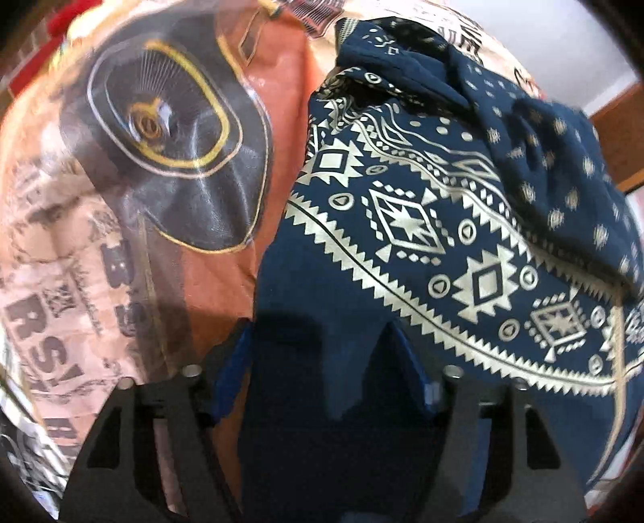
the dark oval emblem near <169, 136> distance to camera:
3.8 in
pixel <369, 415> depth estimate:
3.9 in
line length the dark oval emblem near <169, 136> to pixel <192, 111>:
0.8 in
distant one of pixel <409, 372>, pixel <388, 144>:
pixel <388, 144>
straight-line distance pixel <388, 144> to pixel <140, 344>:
6.8 in
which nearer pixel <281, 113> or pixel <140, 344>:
pixel <140, 344>
